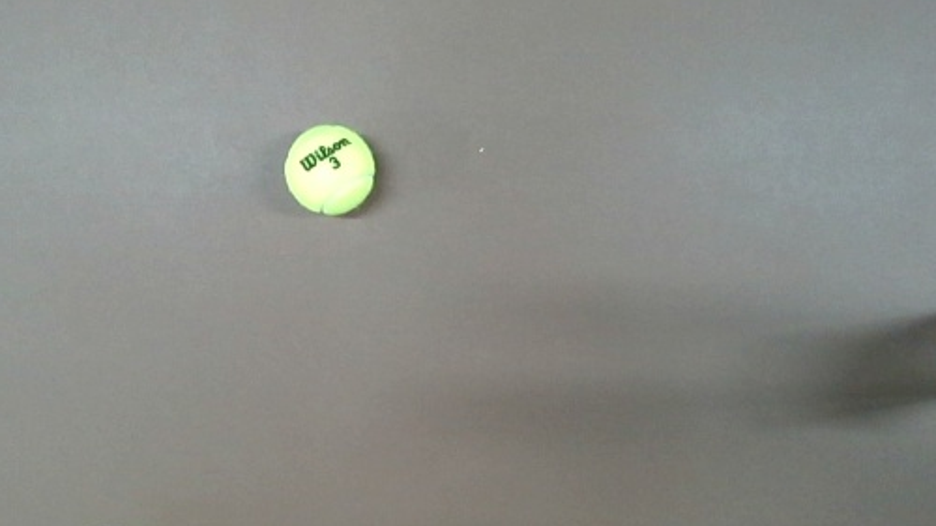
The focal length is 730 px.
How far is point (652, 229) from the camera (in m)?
0.60
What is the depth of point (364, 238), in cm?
60.4
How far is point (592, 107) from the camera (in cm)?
58.7
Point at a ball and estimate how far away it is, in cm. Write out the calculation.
Pixel: (330, 161)
Endpoints: (285, 170), (375, 170)
Apparent size = 375 - 285 = 90 px
Physical size ≈ 6.8 cm
Depth = focal length × physical size / apparent size = 730 × 6.8 / 90 = 55.2 cm
